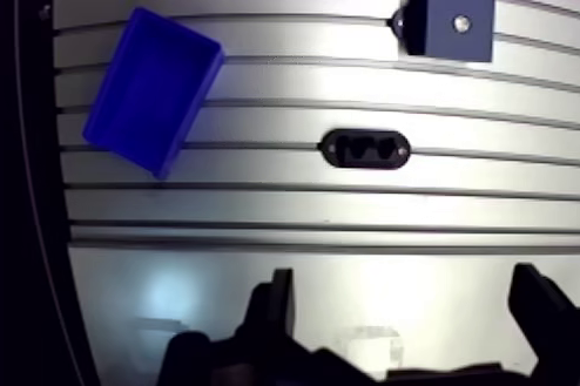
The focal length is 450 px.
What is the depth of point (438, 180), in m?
0.54
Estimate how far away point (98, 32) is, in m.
0.45
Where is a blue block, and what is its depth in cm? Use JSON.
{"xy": [451, 28], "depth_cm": 41.2}
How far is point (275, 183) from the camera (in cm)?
53.7
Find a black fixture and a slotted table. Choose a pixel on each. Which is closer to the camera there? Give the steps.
Black fixture: at (366, 149), depth ≈ 50.5 cm
Slotted table: at (335, 252), depth ≈ 55.6 cm
Compare the depths: 50.5 < 55.6
Closer to the camera: black fixture
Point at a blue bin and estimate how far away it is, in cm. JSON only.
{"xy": [152, 90], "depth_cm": 48.3}
